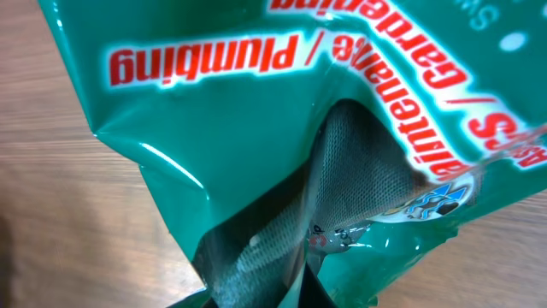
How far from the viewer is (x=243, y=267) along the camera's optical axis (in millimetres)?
63

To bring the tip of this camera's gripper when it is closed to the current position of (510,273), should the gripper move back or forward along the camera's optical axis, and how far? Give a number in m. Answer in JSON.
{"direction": "forward", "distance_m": 0.079}

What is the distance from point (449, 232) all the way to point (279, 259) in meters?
0.17

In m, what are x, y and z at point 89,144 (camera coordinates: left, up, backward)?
(0.186, 0.009, -0.282)

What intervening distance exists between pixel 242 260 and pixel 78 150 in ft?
0.98

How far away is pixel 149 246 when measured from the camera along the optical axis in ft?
0.85

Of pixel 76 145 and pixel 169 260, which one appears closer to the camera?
pixel 169 260

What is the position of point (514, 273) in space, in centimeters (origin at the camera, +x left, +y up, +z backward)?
(-15.4, -7.6, -17.4)

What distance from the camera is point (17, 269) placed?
1.047ft

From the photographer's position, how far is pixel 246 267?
0.06 metres

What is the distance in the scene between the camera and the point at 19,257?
31.8 centimetres

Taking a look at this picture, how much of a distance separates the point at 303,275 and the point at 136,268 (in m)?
0.25

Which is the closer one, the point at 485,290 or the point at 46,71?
the point at 485,290

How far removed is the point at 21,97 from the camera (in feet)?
1.03

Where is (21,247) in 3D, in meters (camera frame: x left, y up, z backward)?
(0.287, -0.109, -0.317)

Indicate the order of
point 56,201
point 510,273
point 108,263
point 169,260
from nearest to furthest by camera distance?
point 510,273, point 169,260, point 108,263, point 56,201

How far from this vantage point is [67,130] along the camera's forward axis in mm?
291

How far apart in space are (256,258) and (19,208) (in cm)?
38.5

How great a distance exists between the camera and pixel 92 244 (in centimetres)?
28.3

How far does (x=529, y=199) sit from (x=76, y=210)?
1.263 ft

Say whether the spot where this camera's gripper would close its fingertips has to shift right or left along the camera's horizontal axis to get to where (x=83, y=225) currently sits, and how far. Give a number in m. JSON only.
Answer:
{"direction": "left", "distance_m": 0.195}

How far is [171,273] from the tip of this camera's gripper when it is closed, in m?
0.20

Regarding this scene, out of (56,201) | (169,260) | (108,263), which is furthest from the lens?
(56,201)

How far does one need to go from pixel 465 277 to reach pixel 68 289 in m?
0.37

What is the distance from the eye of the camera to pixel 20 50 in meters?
0.31

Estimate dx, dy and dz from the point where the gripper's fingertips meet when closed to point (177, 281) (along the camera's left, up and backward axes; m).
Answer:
(0.085, -0.082, -0.157)
